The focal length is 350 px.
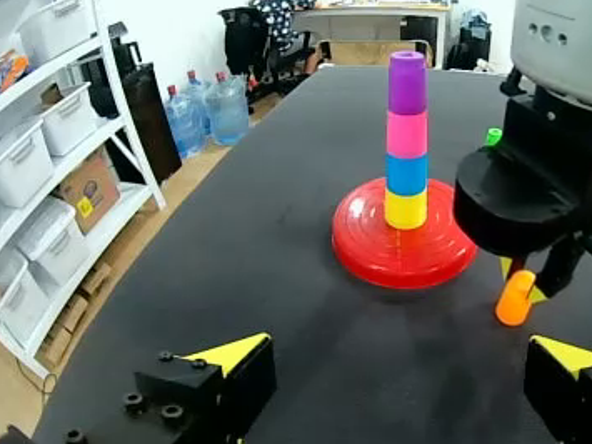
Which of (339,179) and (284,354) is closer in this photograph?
(284,354)

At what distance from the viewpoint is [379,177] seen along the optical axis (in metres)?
0.50

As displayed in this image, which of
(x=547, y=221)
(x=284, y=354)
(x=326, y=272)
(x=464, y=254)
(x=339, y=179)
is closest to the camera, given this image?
(x=547, y=221)

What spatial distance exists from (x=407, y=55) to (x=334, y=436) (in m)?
0.33

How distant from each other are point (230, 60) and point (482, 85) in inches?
72.08

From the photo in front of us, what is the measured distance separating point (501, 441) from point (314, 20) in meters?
3.06

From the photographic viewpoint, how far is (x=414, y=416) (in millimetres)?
244

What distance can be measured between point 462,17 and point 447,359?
2764mm

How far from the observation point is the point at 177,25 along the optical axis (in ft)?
6.56

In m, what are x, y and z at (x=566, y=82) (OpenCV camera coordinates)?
(0.111, -0.062, 0.109)

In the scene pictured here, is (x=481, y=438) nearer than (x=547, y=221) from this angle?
No

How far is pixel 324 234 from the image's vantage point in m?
0.43

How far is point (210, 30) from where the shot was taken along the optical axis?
228.1 cm

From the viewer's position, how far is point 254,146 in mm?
641

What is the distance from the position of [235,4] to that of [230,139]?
1225 millimetres

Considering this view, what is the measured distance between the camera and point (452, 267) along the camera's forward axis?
334 mm

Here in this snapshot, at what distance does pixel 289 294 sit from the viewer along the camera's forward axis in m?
0.37

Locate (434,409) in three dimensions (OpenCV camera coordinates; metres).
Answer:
(0.103, 0.157, 0.244)

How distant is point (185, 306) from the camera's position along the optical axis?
1.261ft

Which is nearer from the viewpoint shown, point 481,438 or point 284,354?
point 481,438

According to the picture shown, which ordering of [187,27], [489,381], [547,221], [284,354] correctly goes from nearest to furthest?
[547,221] < [489,381] < [284,354] < [187,27]

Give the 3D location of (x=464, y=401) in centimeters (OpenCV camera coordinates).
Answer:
(13.0, 15.3, 24.1)

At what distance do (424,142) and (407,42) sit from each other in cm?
114.8
